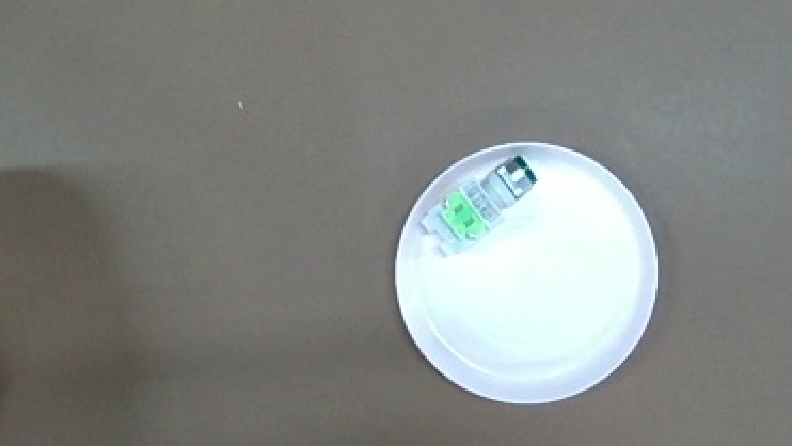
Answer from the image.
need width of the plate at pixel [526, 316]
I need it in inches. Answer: 7 in
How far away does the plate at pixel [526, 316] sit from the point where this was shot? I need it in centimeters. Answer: 60 cm
